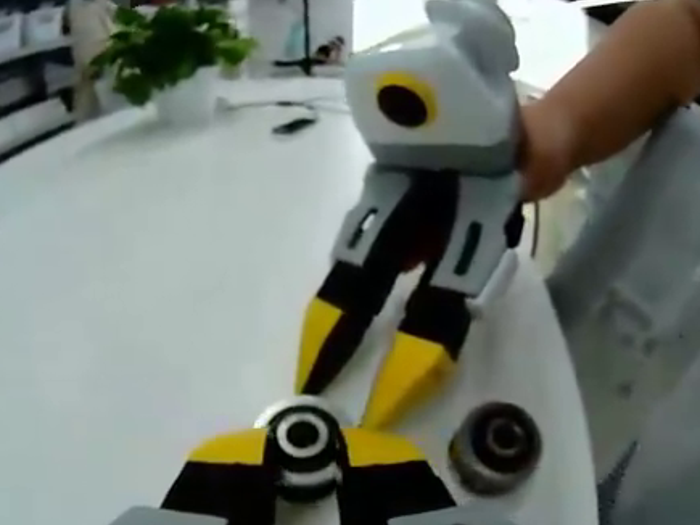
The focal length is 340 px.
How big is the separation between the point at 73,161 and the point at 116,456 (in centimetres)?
61.5

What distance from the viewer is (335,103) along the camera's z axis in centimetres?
84.1

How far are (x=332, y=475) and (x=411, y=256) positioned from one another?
12.4 cm

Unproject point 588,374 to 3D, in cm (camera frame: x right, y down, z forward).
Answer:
(18.0, 7.9, 19.9)

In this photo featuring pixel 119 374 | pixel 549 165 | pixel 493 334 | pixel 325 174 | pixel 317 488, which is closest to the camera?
pixel 317 488

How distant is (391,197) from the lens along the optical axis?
0.17 m

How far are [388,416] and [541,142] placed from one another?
0.542 ft

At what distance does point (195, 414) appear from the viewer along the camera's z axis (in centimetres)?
13.7

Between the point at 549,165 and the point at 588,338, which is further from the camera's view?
the point at 588,338

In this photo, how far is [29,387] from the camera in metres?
0.12

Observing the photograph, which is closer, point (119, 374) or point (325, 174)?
point (119, 374)

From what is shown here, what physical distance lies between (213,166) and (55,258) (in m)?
0.24

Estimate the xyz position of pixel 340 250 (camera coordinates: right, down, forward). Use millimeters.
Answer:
(-5, -6, 175)

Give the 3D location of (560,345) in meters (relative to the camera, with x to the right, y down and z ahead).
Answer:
(0.143, 0.053, 0.194)

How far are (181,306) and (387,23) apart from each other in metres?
4.95

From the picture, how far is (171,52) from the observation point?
0.52m

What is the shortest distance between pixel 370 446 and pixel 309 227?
215 mm

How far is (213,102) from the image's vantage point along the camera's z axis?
0.67m

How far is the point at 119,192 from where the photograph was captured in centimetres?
34.1

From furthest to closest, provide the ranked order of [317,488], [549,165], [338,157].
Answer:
[338,157], [549,165], [317,488]

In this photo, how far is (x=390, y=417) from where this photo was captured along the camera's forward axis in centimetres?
12.8

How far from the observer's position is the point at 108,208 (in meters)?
0.31

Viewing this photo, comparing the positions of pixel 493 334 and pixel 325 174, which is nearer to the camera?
pixel 493 334
